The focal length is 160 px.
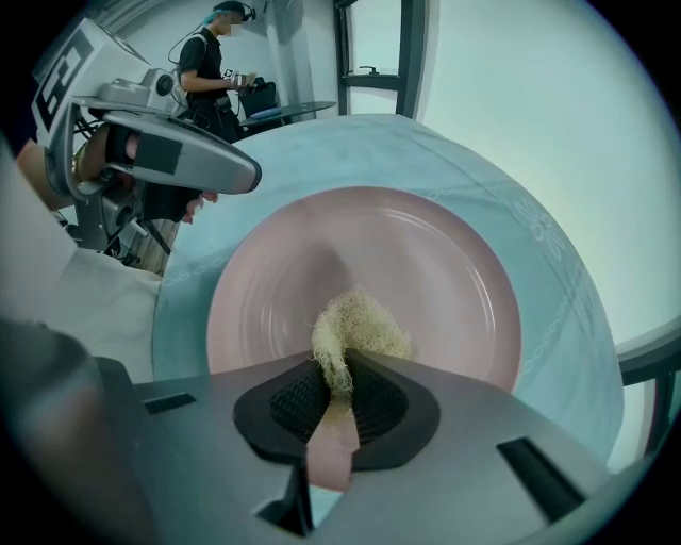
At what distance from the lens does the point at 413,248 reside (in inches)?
6.20

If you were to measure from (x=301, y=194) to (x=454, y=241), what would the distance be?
20.1 cm

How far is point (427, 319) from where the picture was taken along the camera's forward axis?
12.6 cm

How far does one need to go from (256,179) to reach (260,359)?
0.412ft

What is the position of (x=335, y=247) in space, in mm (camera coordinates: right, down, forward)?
(-3, -24, 163)

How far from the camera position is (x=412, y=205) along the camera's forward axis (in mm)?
162

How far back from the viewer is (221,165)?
0.222ft

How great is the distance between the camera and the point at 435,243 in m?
0.154

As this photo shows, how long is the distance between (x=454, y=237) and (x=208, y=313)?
10.45 inches

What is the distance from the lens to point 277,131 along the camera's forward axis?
0.385m

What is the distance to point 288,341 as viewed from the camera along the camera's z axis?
4.69 inches

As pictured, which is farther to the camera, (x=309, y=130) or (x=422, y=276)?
(x=309, y=130)

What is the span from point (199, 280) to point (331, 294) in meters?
0.156

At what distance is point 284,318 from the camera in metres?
0.128

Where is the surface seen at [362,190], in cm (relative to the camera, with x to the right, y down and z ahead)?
(2.6, -9.0, 16.8)

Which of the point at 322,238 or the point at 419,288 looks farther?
the point at 322,238

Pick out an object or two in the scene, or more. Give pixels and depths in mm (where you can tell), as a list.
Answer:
- plate (426, 265): 149 mm
- person (206, 64)

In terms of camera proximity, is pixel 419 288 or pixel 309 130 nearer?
pixel 419 288
